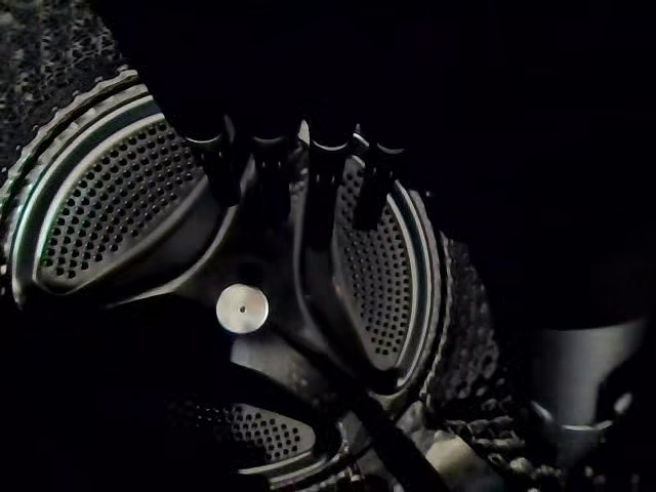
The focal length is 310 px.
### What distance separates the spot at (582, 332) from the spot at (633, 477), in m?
0.085

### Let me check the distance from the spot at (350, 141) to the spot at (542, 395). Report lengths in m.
0.105

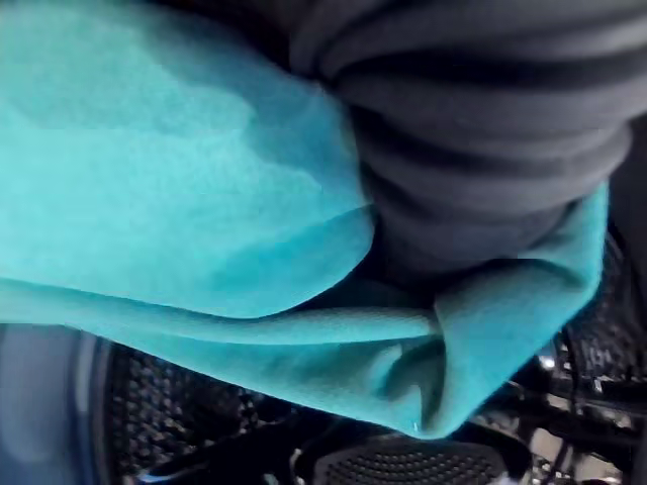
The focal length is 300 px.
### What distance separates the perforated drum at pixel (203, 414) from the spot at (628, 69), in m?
0.140

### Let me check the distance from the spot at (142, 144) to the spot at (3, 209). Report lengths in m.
0.032

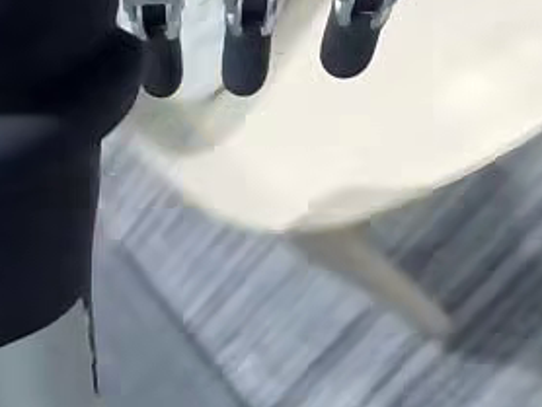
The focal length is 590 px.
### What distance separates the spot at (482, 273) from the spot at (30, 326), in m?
0.615

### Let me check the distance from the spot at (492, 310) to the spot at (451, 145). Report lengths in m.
0.432

